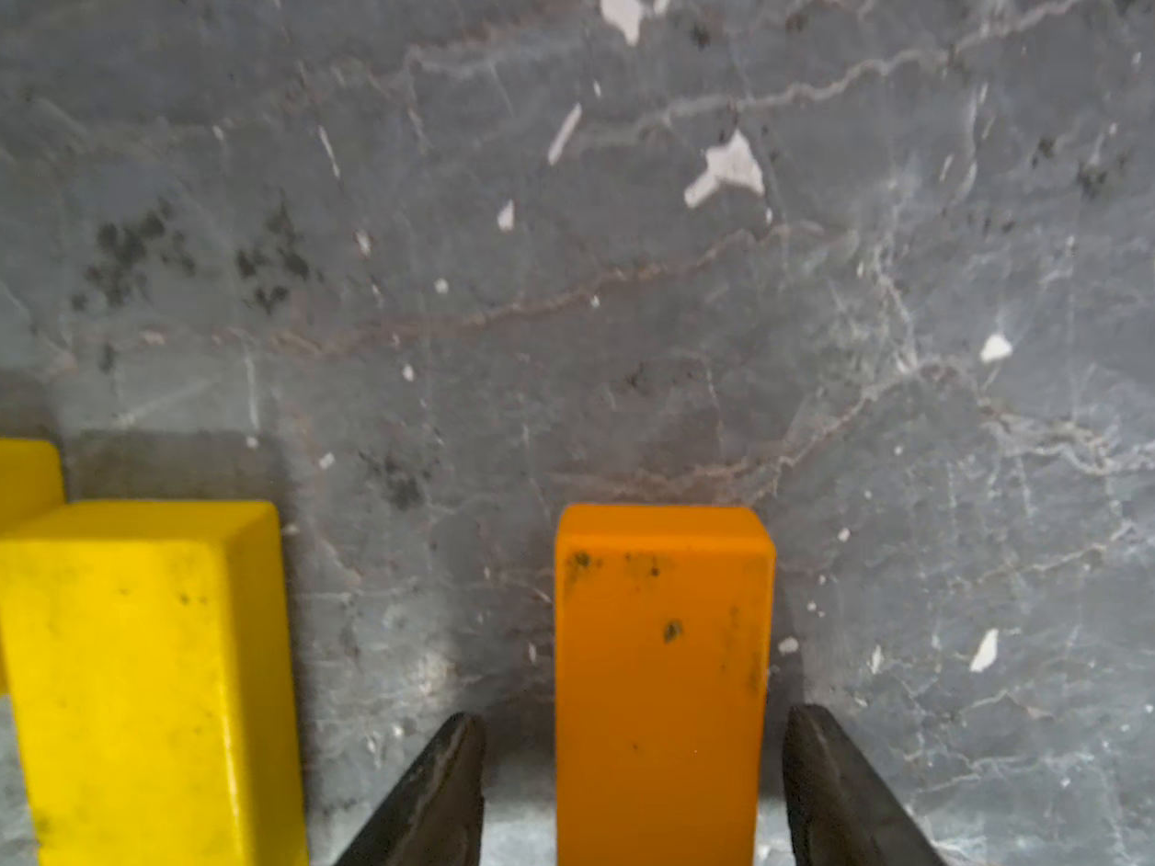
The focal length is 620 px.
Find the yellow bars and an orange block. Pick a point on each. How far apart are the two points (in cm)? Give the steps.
Yellow bars: at (146, 695), depth: about 7.9 cm
Orange block: at (662, 609), depth: about 7.7 cm
Difference across the image: about 6.7 cm
Depth difference = 7.9 - 7.7 = 0.2 cm
Total distance = sqrt(difference across the image^2 + depth difference^2) = sqrt(6.7^2 + 0.2^2) = 6.7 cm
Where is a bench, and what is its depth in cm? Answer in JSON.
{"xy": [999, 358], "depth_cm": 8.9}
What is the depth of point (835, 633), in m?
0.095
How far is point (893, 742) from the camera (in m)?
0.098
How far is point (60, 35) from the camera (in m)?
0.079
